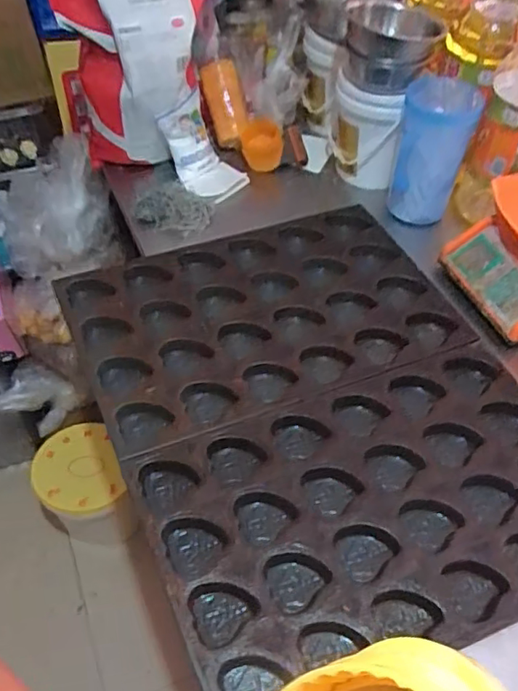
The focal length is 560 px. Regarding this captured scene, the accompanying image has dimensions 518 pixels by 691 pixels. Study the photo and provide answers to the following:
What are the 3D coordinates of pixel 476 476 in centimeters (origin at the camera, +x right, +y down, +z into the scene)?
(30.8, 18.9, 76.2)

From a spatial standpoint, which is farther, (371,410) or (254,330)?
(254,330)

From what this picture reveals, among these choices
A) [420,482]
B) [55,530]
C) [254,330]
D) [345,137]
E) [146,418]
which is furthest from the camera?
[55,530]

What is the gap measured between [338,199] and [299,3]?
480mm

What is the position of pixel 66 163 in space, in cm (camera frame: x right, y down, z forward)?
(-41.7, -36.6, 139.1)

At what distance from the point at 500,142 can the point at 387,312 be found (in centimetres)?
37.7

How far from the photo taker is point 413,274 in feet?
3.471

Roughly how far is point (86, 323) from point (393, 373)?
523 millimetres

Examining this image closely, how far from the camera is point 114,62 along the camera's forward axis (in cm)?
117.2

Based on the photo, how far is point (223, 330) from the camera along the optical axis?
3.185 ft

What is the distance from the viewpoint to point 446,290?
1067 millimetres

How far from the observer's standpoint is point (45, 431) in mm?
1523

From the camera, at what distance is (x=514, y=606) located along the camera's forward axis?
2.030ft

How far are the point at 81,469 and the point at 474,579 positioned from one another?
1.091 metres

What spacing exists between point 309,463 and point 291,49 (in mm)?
967

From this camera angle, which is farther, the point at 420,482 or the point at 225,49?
the point at 225,49

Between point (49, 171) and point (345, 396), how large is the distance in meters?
0.947

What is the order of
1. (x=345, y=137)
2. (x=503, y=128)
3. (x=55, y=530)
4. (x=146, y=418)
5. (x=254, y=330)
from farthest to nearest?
(x=55, y=530) → (x=345, y=137) → (x=503, y=128) → (x=254, y=330) → (x=146, y=418)

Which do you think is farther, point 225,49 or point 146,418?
point 225,49

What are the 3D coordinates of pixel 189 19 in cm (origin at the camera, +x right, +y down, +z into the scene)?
(-11.2, -51.8, 112.3)

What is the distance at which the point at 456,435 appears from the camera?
2.675 ft

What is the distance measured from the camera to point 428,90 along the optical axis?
117.3 cm

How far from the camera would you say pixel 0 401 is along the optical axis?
140.5 centimetres
